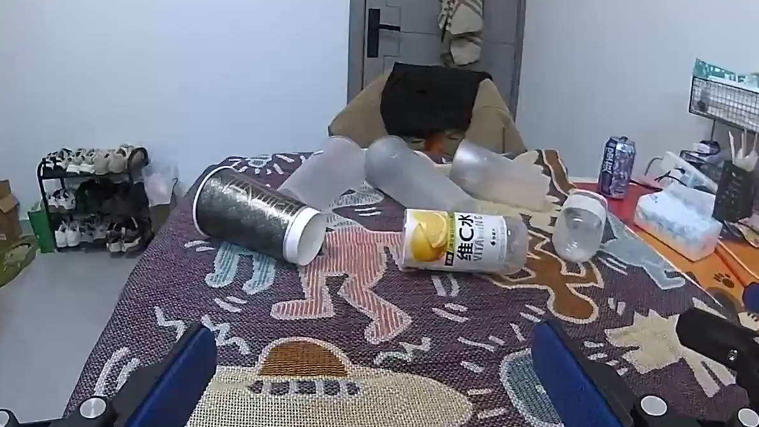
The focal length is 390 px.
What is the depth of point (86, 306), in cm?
136.0
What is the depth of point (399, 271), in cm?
41.7
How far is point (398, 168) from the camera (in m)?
0.55
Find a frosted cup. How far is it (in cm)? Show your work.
Pixel: (335, 170)
Endpoints: (308, 158), (343, 194)
Size in pixels = sqrt((343 - 308)**2 + (194 - 158)**2) = 50 px
Real size ~ 7.6 cm
Depth = focal length * real size / size in pixels = 390 * 7.6 / 50 = 59.3 cm
